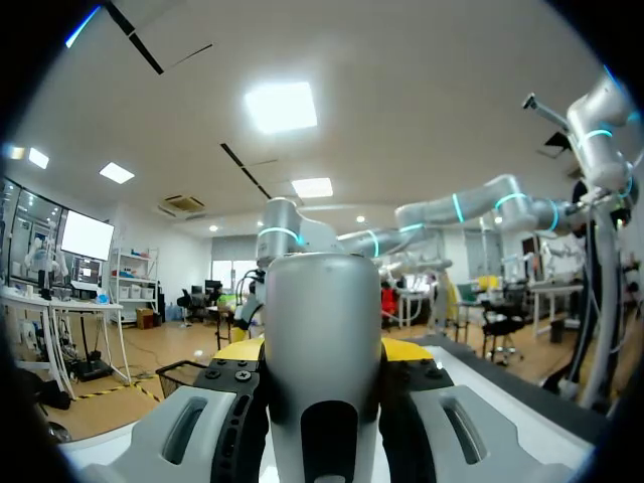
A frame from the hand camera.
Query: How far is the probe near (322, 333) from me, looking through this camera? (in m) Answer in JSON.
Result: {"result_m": 0.071}
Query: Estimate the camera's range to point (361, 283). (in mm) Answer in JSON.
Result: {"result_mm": 80}
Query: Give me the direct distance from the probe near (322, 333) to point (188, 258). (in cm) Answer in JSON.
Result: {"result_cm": 593.2}
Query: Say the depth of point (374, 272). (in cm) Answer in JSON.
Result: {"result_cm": 8.7}
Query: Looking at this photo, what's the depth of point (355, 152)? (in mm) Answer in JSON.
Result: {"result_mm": 2538}
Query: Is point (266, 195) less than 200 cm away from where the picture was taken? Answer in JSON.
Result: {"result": false}
